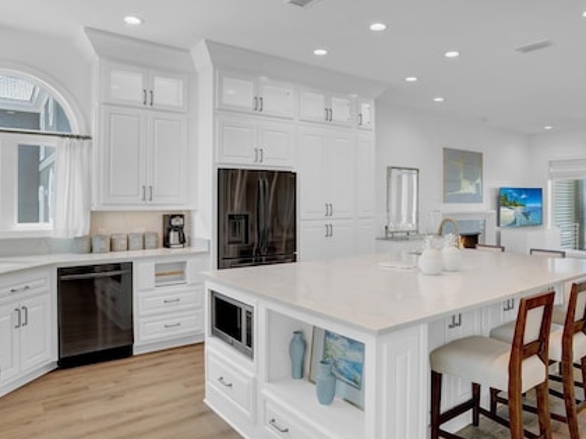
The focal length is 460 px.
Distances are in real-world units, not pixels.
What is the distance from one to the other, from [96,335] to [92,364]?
0.25 m

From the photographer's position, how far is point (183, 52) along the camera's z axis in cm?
445

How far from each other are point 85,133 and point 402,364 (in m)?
3.79

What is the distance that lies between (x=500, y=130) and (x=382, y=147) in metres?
3.10

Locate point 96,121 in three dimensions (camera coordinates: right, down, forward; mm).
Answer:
(-1755, -878, 4307)

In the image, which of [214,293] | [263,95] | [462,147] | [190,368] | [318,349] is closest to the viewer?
[318,349]

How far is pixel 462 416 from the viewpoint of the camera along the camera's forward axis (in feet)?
8.79

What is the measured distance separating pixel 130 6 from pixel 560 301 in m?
4.19

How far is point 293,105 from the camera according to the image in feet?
16.1

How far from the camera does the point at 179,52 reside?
4.43 meters

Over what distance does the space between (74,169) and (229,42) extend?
1.81m

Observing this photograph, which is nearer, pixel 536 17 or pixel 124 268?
pixel 536 17

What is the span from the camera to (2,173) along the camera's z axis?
4231 millimetres

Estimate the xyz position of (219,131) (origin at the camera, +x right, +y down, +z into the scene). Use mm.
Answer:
(-684, -832, 4445)

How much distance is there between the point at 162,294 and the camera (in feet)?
14.2

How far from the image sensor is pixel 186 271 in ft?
14.6

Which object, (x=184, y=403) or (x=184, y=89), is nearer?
(x=184, y=403)

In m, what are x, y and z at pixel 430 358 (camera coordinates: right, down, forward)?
(0.72, 0.73, 2.34)

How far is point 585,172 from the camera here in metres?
7.98

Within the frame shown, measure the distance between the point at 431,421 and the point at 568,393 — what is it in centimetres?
79

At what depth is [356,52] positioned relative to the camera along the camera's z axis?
4.32 metres

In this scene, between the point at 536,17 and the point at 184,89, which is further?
the point at 184,89

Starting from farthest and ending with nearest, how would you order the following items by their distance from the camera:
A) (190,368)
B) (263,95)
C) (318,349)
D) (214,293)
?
1. (263,95)
2. (190,368)
3. (214,293)
4. (318,349)
